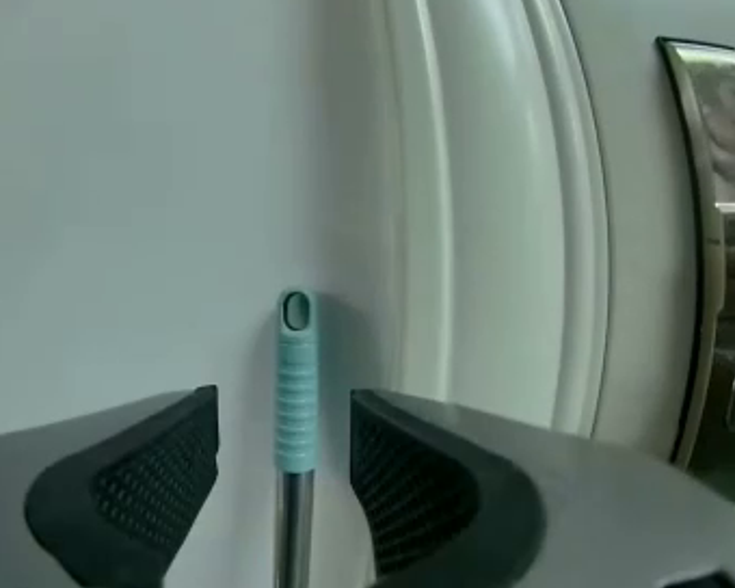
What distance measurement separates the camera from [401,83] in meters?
0.137

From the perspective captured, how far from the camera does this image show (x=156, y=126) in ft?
0.620

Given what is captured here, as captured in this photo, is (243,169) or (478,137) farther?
(243,169)

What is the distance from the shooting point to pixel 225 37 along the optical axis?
17.3 centimetres

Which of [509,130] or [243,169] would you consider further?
[243,169]

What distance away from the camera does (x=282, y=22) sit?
6.58 inches

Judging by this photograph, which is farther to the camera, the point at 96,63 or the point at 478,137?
the point at 96,63

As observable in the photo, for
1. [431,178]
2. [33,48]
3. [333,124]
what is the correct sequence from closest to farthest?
[431,178] → [333,124] → [33,48]

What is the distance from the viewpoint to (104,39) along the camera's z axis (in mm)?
189

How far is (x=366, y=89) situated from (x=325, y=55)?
3.8 centimetres

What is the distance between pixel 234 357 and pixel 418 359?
11.2 cm

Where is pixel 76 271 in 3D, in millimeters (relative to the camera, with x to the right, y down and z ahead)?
(-255, -9, 218)

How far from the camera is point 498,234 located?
0.155 meters

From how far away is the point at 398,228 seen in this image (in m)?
0.172

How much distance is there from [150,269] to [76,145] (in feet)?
0.544

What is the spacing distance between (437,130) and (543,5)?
0.119 m

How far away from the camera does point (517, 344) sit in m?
0.163

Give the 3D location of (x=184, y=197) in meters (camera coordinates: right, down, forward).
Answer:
(-0.123, -0.063, 0.191)

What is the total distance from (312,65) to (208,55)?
8.8 centimetres

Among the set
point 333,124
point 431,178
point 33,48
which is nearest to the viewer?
point 431,178

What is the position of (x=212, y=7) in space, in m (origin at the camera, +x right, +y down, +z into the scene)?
(-0.108, -0.222, 0.171)

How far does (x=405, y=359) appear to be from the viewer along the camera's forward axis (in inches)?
6.09

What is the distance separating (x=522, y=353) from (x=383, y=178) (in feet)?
0.369
